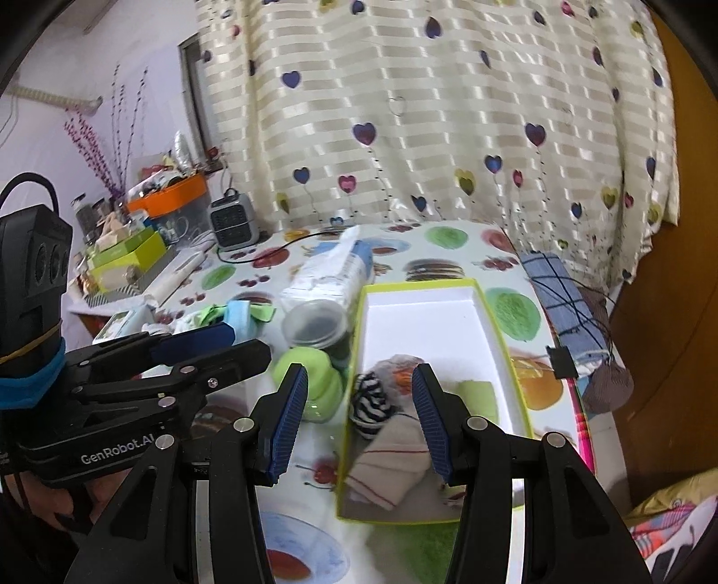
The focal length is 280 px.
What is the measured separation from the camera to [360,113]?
58.9 cm

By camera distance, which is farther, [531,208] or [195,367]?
[531,208]

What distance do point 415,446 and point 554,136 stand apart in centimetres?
77.3

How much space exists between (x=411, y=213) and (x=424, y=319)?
1.510 ft

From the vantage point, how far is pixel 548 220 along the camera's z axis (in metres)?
0.64

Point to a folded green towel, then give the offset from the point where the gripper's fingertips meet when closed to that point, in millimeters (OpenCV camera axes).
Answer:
(476, 395), offset (98, 42, 76)

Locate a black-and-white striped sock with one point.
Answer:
[373, 404]

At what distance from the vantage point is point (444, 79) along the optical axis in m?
0.47

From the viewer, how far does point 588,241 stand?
605 mm

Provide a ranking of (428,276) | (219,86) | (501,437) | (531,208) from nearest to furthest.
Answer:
(501,437)
(428,276)
(219,86)
(531,208)

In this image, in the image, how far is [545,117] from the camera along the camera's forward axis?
0.46 metres

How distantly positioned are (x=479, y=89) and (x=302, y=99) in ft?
1.42

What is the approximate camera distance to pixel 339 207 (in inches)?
28.17

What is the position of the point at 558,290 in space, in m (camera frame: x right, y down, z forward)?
(0.519, -0.027, 0.574)

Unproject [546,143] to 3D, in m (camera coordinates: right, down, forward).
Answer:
(0.495, -0.411, 0.505)

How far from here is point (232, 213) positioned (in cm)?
58.9

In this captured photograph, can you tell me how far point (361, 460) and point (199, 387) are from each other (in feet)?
0.42

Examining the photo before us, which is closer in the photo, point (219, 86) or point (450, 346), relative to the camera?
point (450, 346)

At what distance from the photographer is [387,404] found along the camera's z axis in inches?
8.87
